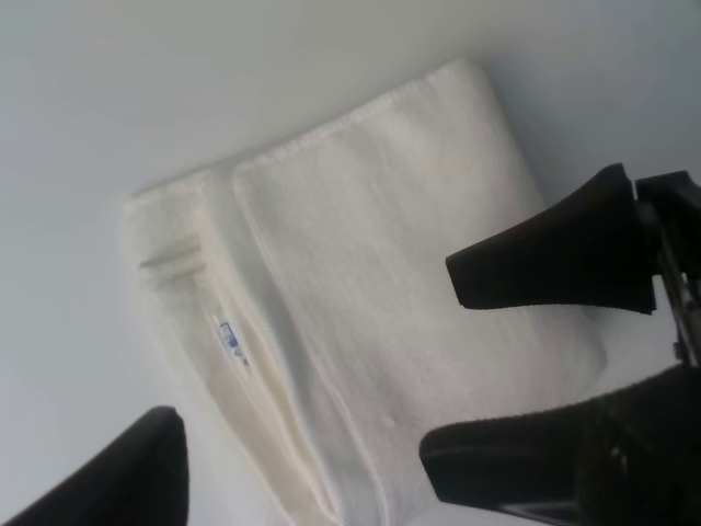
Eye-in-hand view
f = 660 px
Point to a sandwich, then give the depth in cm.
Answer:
no sandwich in this image
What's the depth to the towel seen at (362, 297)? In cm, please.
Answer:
29.4
